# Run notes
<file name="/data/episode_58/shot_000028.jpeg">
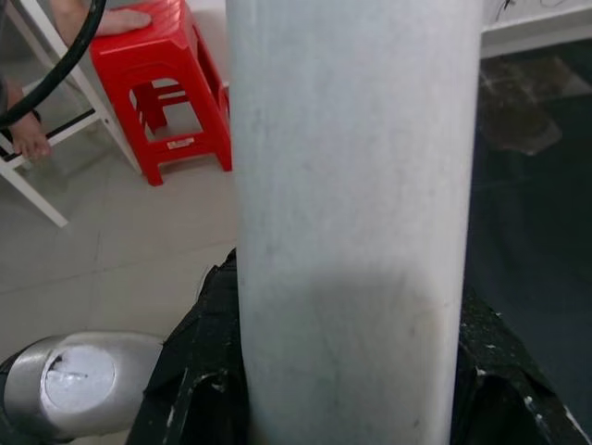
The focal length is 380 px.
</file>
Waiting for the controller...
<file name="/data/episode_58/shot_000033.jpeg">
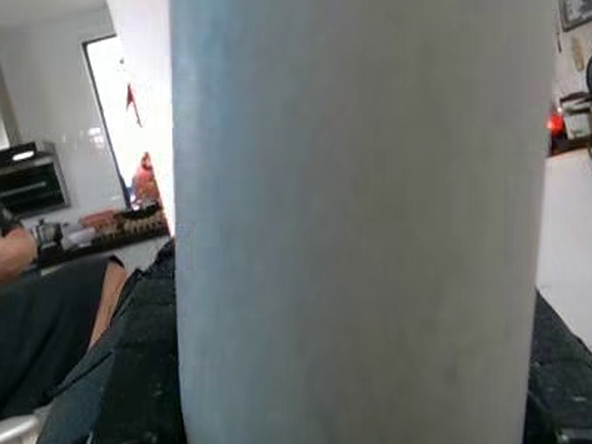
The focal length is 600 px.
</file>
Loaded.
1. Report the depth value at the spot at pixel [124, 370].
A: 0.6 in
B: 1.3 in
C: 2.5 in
C: 2.5 in
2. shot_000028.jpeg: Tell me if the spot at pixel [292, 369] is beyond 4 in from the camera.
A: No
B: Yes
A: No
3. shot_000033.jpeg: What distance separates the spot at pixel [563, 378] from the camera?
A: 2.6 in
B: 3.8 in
A: 2.6 in
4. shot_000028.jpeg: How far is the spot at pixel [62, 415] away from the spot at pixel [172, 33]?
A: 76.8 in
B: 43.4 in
B: 43.4 in
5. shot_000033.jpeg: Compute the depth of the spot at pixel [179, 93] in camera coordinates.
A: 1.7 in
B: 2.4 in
B: 2.4 in
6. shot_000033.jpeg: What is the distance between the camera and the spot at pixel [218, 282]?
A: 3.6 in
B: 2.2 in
B: 2.2 in
